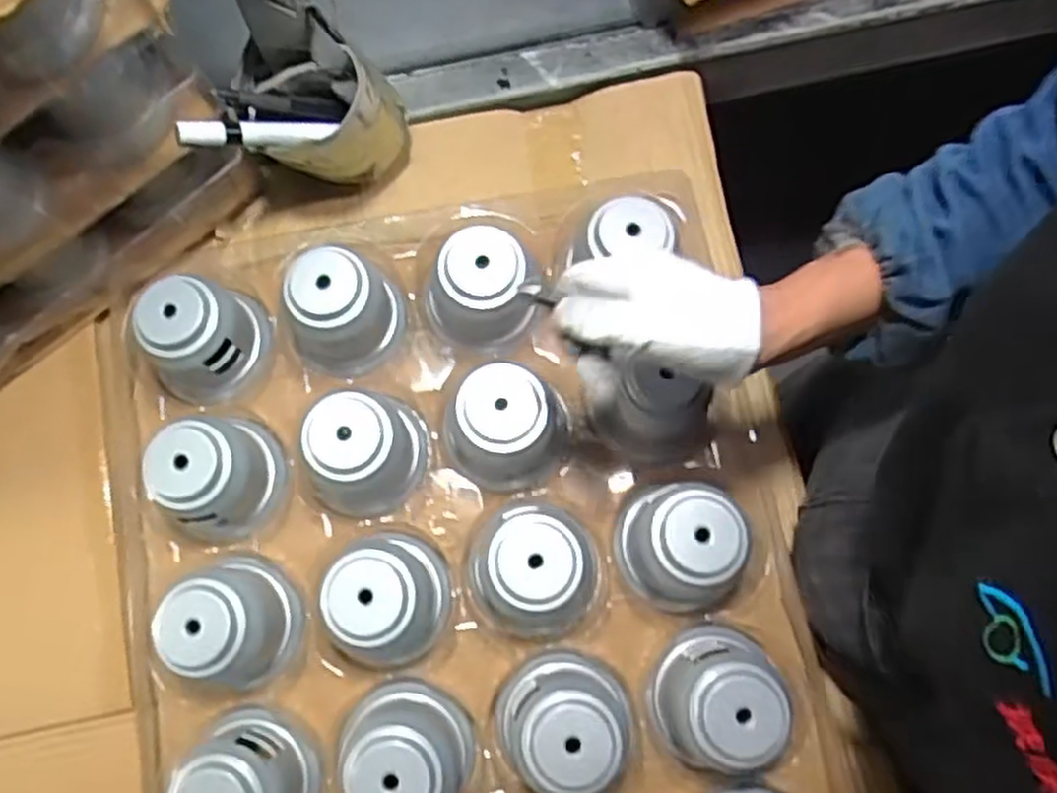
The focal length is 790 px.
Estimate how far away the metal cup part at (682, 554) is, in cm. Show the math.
Opposite edges: (615, 546), (751, 546)
Real size: about 9.1 cm
Size in the image = 751 - 615 = 136 px
Distance from the camera = focal length * real size / size in the image = 790 * 9.1 / 136 = 52.9 cm
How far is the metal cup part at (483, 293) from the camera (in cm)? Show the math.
Opposite edges: (481, 223), (481, 347)
Real size: about 9.0 cm
Size in the image = 347 - 223 = 124 px
Distance from the camera = focal length * real size / size in the image = 790 * 9.0 / 124 = 57.3 cm
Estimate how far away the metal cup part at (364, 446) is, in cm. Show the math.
Opposite edges: (300, 454), (428, 454)
Real size: about 8.8 cm
Size in the image = 428 - 300 = 128 px
Distance from the camera = focal length * real size / size in the image = 790 * 8.8 / 128 = 54.3 cm
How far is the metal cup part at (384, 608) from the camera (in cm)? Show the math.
Opposite edges: (384, 532), (384, 668)
Real size: about 9.0 cm
Size in the image = 668 - 532 = 136 px
Distance from the camera = focal length * real size / size in the image = 790 * 9.0 / 136 = 52.3 cm
